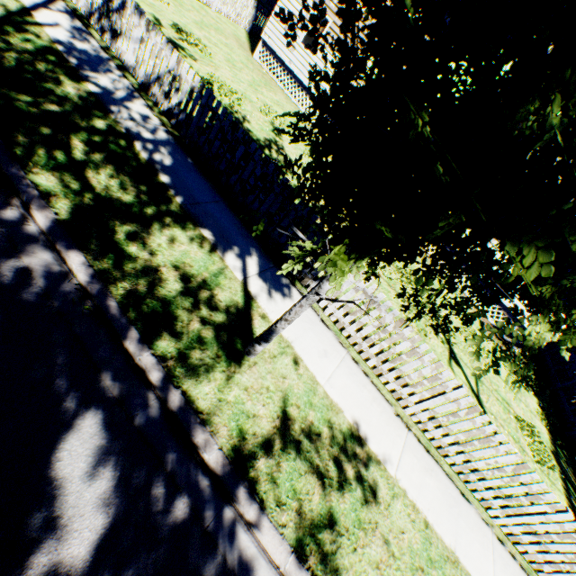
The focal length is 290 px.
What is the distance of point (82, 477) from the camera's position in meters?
2.54

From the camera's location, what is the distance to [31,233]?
346 centimetres

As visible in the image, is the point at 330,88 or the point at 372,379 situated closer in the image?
the point at 330,88

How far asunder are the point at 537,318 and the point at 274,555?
133 inches

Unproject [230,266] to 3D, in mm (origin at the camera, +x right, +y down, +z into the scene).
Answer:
(-1002, -371, 5051)

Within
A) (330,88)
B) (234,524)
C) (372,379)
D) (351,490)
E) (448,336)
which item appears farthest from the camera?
(448,336)

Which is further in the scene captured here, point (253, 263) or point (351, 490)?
point (253, 263)

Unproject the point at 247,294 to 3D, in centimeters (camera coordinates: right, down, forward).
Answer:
(-68, 11, 489)

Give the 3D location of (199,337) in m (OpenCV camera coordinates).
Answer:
(-1.20, 0.66, 3.88)

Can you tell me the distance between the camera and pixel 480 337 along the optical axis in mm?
2199

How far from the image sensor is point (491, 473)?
518cm

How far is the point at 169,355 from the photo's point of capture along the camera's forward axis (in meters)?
3.50

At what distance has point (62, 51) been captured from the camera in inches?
224

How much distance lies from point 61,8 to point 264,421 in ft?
32.5

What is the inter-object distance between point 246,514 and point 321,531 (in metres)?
1.01

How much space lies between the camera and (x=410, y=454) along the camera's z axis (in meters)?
5.06

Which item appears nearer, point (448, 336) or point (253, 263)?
point (253, 263)

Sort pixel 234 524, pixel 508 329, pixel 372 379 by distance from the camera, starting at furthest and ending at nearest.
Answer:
pixel 372 379 > pixel 234 524 > pixel 508 329

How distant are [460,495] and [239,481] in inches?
177

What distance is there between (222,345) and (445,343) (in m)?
7.73

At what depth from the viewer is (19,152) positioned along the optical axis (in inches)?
152

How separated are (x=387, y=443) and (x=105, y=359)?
4.45 meters

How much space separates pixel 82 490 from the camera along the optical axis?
2.49 meters
